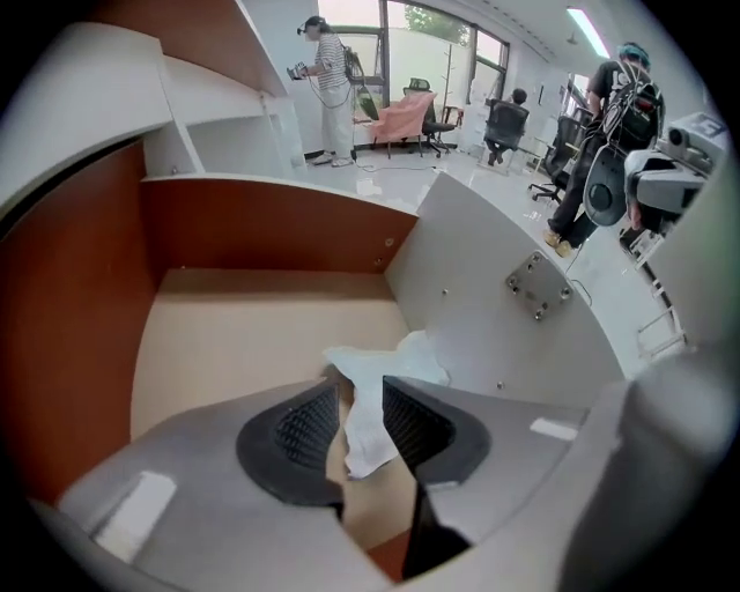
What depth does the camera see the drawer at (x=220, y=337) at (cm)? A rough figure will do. Estimated at 12 cm.
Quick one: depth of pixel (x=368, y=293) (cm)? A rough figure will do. Somewhere near 22 cm.
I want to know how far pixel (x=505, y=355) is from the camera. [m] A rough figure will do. It's roughly 0.11 m from the lens.
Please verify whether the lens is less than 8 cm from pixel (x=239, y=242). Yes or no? No
